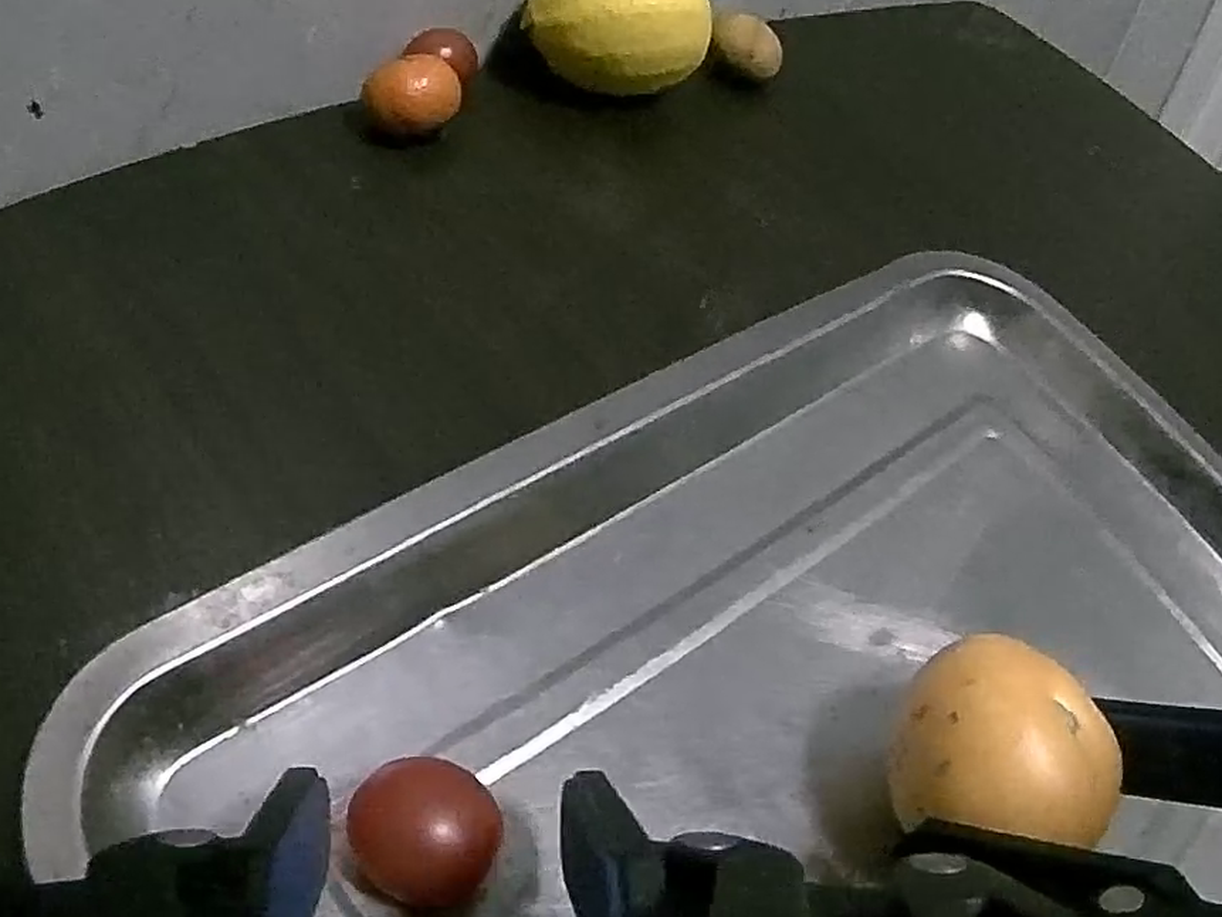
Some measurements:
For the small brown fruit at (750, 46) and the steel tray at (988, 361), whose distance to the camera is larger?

The small brown fruit.

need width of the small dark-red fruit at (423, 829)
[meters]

0.025 meters.

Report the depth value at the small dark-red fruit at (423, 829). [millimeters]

159 millimeters.

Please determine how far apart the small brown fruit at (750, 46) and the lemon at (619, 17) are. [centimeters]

6.7 centimeters.

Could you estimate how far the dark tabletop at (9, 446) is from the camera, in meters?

0.208 meters.

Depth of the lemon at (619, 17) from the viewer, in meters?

0.281 meters.

